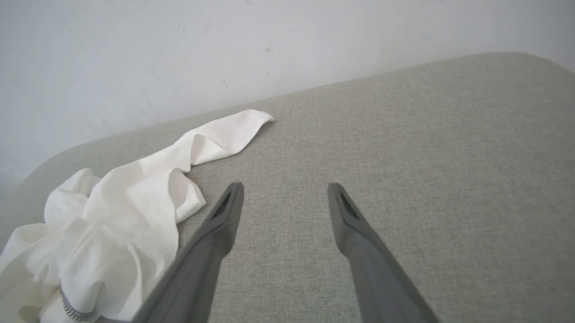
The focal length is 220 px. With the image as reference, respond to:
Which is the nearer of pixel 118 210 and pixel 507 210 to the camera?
pixel 507 210

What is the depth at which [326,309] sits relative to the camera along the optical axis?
0.512ft

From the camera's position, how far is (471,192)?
18.4 centimetres

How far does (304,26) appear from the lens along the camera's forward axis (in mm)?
425

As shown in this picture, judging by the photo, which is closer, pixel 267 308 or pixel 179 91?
pixel 267 308

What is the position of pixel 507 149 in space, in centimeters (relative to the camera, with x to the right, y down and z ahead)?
(21.4, -1.1, 20.4)

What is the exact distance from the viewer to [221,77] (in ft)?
1.675

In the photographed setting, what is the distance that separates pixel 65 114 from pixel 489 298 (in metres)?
0.931

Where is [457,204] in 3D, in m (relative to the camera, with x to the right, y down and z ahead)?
(0.143, 0.037, 0.180)

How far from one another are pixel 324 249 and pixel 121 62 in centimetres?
59.3

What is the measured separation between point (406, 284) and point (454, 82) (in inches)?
13.25

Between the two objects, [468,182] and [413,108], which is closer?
[468,182]

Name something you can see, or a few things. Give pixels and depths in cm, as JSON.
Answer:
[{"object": "garment", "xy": [126, 207], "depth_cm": 23.1}]

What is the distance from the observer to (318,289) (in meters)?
0.166

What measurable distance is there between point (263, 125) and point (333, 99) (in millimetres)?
115

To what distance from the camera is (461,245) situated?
16.0 centimetres

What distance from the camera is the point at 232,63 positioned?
48.7 centimetres

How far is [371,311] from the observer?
2.56 inches
